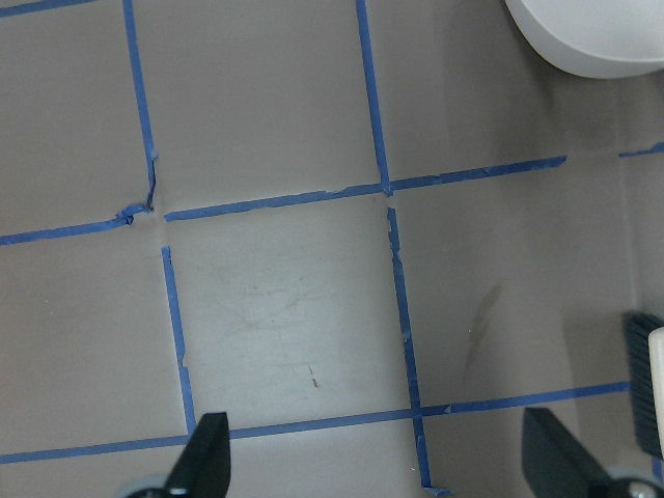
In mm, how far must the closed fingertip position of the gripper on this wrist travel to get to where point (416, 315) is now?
349

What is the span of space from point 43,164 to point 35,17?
154 millimetres

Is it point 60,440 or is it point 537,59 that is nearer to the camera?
point 537,59

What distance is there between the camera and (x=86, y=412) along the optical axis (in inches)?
20.45

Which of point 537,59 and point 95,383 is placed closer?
point 537,59

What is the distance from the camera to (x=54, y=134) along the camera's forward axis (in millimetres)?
507

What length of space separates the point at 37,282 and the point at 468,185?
0.467m

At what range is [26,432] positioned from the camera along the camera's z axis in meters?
0.523

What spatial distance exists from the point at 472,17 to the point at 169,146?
1.108 ft

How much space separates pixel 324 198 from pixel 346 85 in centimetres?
11.8

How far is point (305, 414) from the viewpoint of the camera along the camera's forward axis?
0.510 m

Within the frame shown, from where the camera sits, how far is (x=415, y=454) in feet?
1.665

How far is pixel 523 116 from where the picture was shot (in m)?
0.489

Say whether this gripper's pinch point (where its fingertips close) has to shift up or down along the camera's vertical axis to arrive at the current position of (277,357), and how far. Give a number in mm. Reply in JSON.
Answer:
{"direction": "down", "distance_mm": 55}

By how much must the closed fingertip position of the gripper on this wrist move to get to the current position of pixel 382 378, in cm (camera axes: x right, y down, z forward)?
(3.7, 7.6, 34.5)

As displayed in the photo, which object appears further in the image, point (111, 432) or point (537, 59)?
point (111, 432)

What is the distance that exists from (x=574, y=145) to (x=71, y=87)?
20.64 inches

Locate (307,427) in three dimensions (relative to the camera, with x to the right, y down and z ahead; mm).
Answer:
(-29, 188, 511)

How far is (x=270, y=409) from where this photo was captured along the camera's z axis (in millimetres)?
511

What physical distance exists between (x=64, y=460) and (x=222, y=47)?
1.557 ft

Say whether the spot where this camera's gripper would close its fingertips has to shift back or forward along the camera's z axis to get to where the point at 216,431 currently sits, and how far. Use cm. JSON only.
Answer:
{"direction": "back", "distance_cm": 2.8}

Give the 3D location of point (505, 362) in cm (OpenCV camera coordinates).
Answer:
(17.7, 11.6, 50.0)

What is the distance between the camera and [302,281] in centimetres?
50.5

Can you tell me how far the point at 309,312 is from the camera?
0.506 metres

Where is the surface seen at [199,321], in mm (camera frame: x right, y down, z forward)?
(-143, 75, 510)
